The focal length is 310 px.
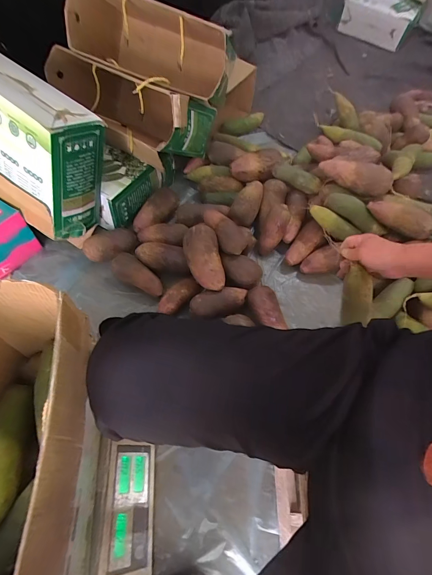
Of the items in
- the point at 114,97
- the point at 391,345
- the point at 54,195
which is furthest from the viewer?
the point at 114,97

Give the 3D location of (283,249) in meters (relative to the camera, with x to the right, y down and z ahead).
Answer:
(0.196, -0.111, 0.899)

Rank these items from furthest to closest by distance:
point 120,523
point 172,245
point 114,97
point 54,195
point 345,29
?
point 345,29, point 114,97, point 172,245, point 54,195, point 120,523

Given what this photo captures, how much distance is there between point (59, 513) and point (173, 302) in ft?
1.587

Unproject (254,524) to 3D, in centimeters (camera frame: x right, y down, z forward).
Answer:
(7.1, 43.2, 56.3)

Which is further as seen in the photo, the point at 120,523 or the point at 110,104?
the point at 110,104

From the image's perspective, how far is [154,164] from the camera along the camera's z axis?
32.67 inches

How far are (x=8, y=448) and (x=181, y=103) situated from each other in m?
0.729

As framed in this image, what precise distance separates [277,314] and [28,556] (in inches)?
22.50

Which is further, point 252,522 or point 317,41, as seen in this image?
point 317,41

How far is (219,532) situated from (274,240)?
2.179ft

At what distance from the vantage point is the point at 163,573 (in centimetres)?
51.6

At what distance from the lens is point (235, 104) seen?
121.2cm

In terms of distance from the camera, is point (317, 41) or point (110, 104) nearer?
point (110, 104)

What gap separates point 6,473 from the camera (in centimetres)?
39.5

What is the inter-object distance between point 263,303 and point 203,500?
1.369ft

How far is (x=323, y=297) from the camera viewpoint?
0.834m

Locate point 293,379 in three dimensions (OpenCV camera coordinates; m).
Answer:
(0.076, 0.090, 0.302)

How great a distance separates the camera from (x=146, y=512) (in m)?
0.555

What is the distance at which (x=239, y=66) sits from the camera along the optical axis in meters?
1.082

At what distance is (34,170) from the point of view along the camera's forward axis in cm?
63.7

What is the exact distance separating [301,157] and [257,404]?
93.0 centimetres

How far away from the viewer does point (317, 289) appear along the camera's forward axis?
2.785ft
